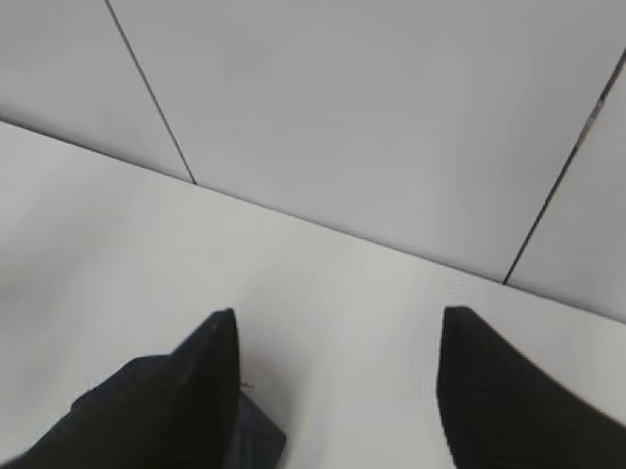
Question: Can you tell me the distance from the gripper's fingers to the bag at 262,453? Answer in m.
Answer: The bag at 262,453 is 0.409 meters away.

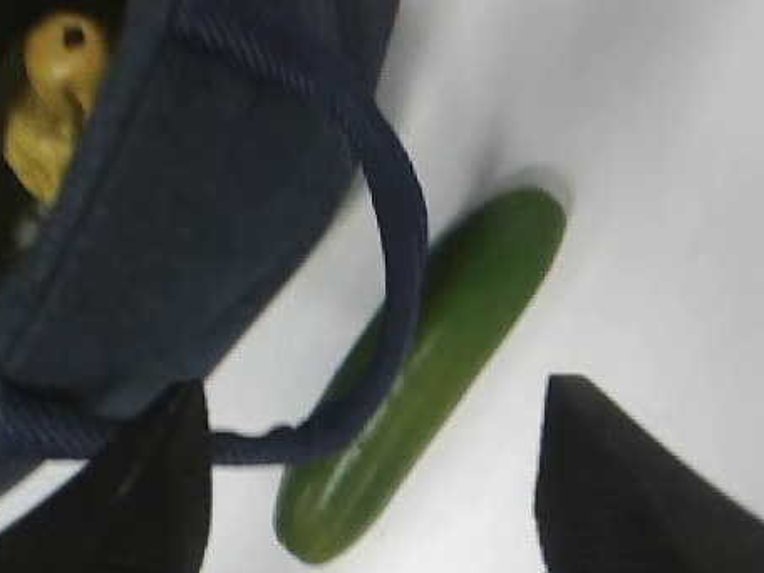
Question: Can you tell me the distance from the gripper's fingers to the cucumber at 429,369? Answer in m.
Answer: The cucumber at 429,369 is 0.195 meters away.

